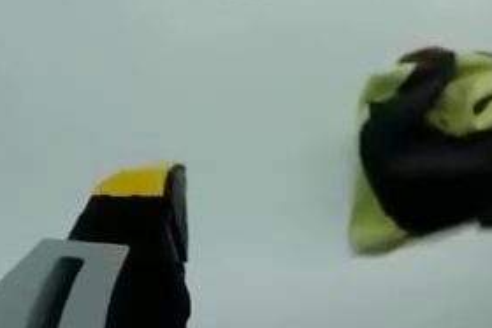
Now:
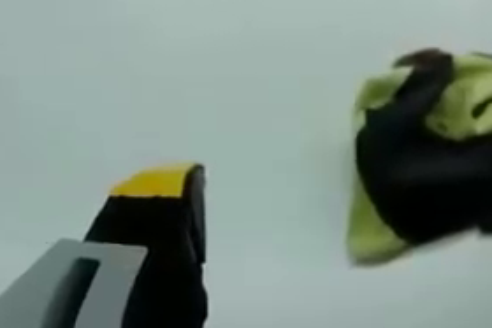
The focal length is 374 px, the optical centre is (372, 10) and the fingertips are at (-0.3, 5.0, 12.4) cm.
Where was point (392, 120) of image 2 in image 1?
[395, 115]
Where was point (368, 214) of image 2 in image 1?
[370, 206]
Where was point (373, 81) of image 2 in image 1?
[377, 77]
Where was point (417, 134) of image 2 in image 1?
[419, 129]
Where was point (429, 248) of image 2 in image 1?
[430, 239]
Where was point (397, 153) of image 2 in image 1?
[400, 147]
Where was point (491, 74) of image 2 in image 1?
out of view
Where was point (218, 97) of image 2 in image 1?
[224, 93]
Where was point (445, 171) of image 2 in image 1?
[446, 165]
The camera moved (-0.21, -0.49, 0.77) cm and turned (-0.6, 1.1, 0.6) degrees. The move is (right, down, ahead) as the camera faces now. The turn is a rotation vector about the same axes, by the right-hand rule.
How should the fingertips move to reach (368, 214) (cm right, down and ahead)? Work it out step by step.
Same point in image 1: (370, 206)
Lens distortion: too large to triangulate
Estimated depth ≈ 22.4 cm
Right of the camera ≈ -0.3 cm
Down from the camera ≈ 13.7 cm
Offset = (right, down, depth) - fingertips = (-0.3, 13.7, 22.4) - (-0.3, 5.0, 12.4) = (0.0, 8.7, 10.0) cm
Between the fingers? no
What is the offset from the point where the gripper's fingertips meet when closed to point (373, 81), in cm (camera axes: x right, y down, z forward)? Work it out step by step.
Same point in image 1: (377, 77)
Lens distortion: small
Corrected for the turn = (377, 77) rotated by (0.6, -1.1, -0.6) degrees = (370, 73)
Disparity in y = 73 - 81 = -8 px, too small to triangulate
Estimated depth ≈ 28.0 cm
Right of the camera = (x - centre x) · depth / focal length = (373 - 372) · 28.0 / 374 = 0.1 cm
Down from the camera = (y - centre y) · depth / focal length = (81 - 10) · 28.0 / 374 = 5.3 cm
Offset = (right, down, depth) - fingertips = (0.1, 5.3, 28.0) - (-0.3, 5.0, 12.4) = (0.4, 0.3, 15.6) cm
Between the fingers? no
